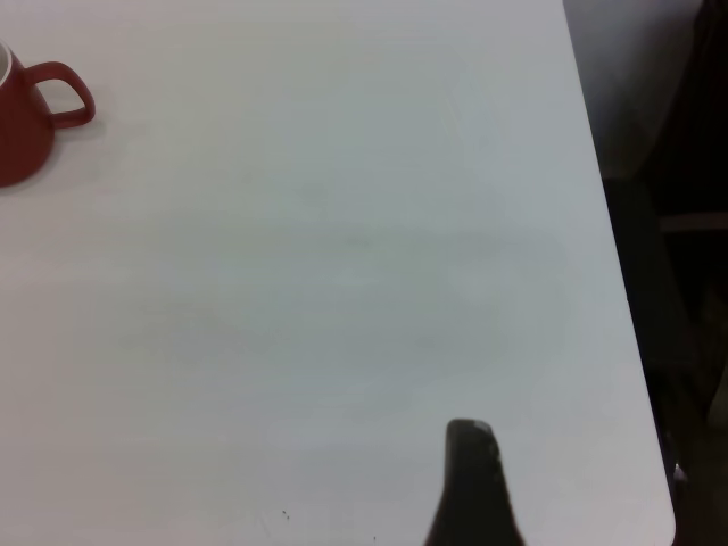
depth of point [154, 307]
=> 498 millimetres
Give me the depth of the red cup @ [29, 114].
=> 514 millimetres
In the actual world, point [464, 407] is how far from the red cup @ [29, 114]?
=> 380 millimetres
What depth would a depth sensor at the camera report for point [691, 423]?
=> 751 millimetres
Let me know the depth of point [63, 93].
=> 587 millimetres
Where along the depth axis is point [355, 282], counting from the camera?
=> 512 millimetres
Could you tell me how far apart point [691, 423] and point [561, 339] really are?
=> 352 millimetres
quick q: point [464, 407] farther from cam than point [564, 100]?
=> no
